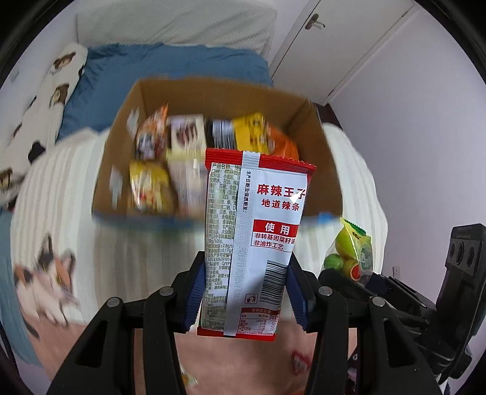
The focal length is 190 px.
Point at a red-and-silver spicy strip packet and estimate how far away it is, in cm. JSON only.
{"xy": [258, 219], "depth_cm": 10.6}
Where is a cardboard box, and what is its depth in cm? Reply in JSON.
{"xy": [158, 100], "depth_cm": 28.3}
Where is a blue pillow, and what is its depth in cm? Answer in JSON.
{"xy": [152, 67], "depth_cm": 76.7}
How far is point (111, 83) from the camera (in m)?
0.669
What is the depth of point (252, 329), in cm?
11.6
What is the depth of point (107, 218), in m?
0.190
